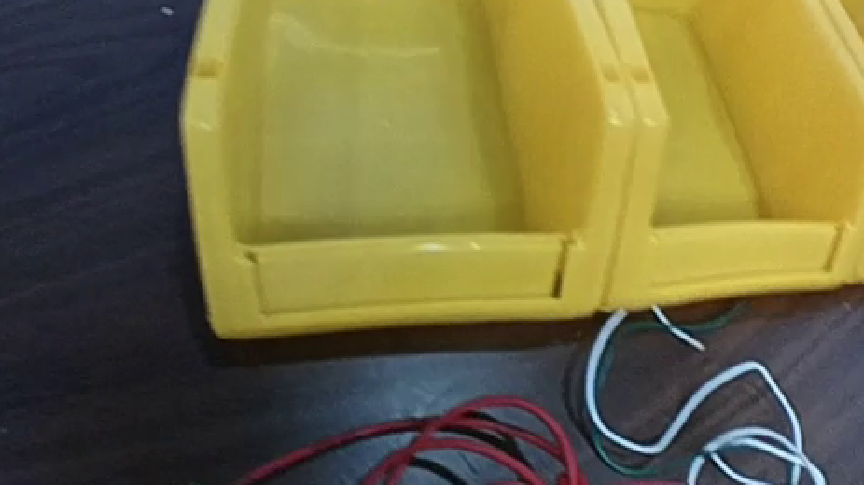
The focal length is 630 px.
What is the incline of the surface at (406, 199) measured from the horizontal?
About 0 deg.
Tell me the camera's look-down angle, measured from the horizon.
About 64 deg.
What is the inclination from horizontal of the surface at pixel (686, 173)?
About 0 deg.
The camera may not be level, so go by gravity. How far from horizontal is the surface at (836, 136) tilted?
About 89 deg.
